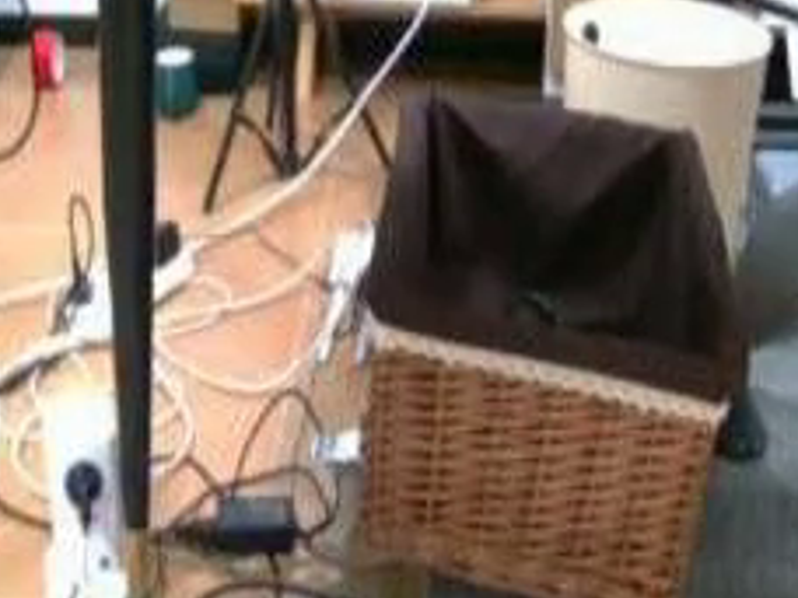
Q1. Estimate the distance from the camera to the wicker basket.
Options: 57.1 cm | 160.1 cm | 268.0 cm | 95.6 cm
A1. 95.6 cm

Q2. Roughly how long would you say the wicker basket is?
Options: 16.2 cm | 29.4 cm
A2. 29.4 cm

